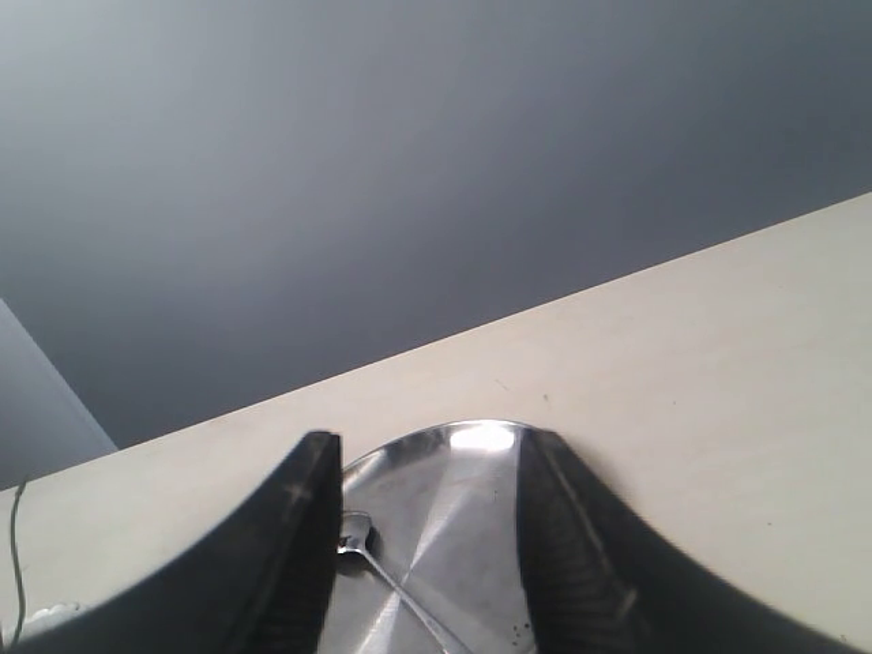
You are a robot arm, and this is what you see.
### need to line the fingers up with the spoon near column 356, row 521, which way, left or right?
Left, I think.

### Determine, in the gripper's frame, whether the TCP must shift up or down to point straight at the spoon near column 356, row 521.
Move down.

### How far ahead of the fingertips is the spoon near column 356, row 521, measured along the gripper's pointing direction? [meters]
Close to 0.318 meters.

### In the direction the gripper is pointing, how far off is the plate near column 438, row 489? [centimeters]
32.1 centimeters in the pointing direction.

